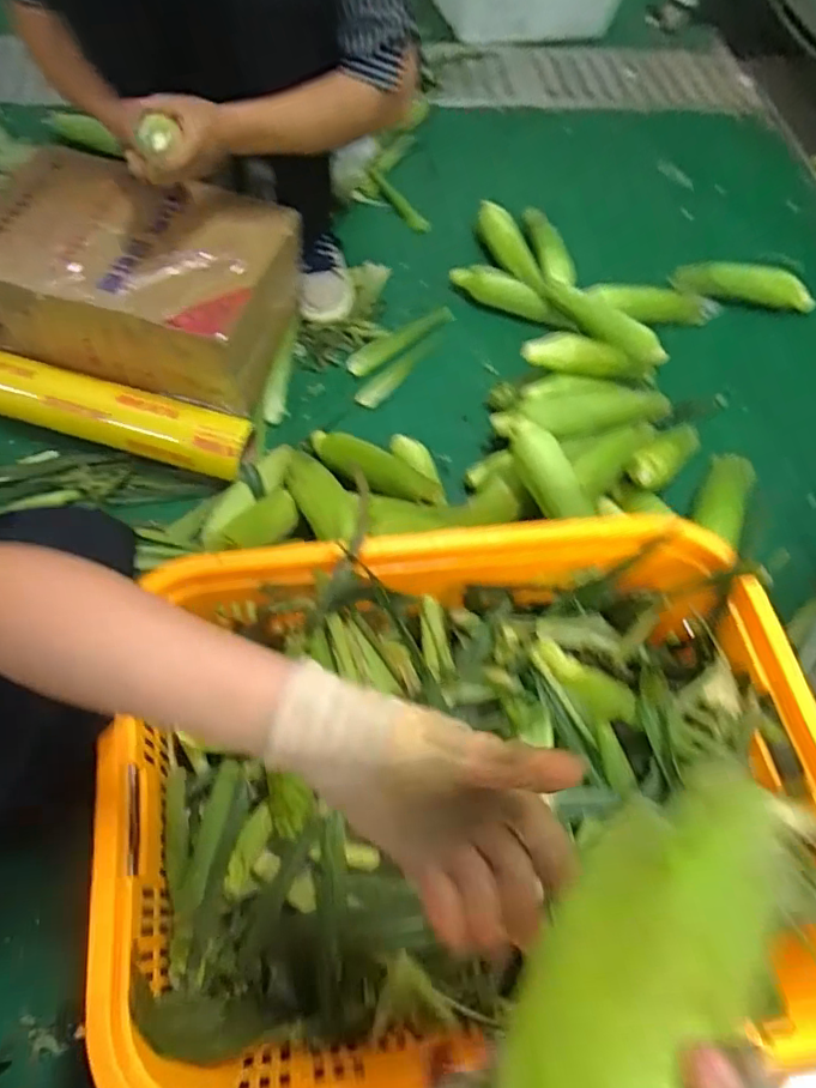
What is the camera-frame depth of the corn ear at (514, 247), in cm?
123.5
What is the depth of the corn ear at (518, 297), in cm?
120.3
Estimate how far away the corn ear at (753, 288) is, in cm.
125.1
